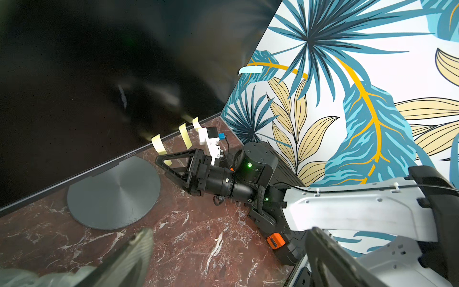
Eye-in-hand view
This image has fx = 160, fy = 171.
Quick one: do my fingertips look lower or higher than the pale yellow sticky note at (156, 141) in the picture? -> lower
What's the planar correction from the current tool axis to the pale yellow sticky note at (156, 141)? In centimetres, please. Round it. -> left 16 centimetres, down 7 centimetres
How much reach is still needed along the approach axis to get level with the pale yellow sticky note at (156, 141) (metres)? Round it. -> 0.25 metres
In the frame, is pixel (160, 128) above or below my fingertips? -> above
